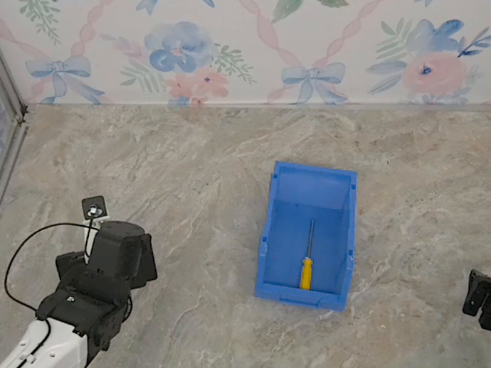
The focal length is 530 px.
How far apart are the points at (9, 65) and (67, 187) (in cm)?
31.4
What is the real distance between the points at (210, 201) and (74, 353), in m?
0.535
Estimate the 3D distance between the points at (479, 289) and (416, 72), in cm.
57.8
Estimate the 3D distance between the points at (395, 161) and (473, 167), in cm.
16.4
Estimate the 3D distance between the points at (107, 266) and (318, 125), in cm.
68.3
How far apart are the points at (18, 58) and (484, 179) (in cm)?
102.2
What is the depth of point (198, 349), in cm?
88.2
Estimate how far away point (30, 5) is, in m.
1.057
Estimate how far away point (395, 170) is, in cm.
111.8
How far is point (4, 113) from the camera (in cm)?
123.0
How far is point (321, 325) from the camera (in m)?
0.907
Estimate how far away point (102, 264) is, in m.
0.644
